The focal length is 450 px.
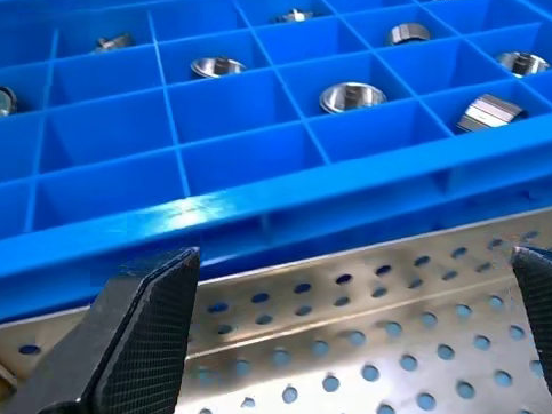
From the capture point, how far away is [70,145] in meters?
0.229

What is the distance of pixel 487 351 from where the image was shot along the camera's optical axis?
0.160m

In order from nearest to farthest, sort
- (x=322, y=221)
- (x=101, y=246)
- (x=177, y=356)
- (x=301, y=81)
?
(x=177, y=356) < (x=101, y=246) < (x=322, y=221) < (x=301, y=81)

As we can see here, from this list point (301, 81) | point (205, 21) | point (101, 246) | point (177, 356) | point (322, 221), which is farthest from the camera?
point (205, 21)

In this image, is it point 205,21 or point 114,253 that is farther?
point 205,21

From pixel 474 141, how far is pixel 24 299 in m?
0.153

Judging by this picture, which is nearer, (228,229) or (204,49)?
(228,229)

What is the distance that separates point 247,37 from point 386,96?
0.095 metres

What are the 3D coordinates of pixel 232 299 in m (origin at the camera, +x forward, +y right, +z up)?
(0.147, -0.014, -0.030)

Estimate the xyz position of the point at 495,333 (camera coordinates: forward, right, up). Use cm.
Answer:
(16.5, 8.3, -4.8)

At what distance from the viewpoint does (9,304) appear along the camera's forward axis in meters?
0.133

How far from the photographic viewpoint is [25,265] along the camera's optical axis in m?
0.123

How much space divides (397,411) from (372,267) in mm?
49

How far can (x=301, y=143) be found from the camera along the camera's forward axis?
0.203 m

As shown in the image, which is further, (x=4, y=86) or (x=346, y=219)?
(x=4, y=86)

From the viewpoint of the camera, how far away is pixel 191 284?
9.5cm

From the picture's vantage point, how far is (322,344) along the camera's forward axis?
0.540ft

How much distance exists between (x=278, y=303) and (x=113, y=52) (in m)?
0.182

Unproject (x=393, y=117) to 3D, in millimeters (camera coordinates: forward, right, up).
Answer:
(210, 56, 42)

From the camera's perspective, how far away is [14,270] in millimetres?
122

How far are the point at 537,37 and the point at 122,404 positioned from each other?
11.83 inches

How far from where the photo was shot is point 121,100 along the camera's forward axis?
22.2 centimetres

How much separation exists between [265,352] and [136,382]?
0.102 m
